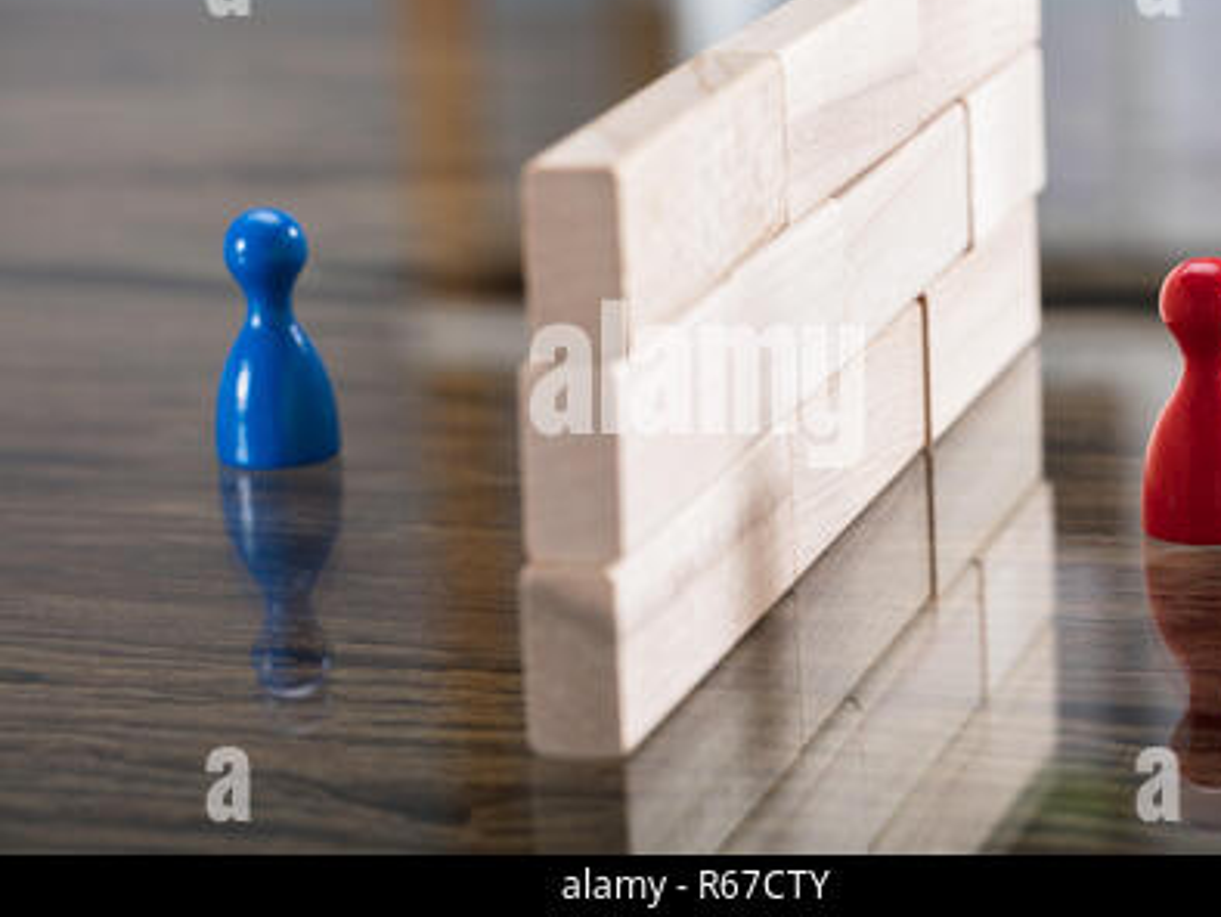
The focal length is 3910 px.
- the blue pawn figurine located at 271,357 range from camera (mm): 445
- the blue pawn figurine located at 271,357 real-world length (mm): 30
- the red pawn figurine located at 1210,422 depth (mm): 407
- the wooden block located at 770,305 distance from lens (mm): 381
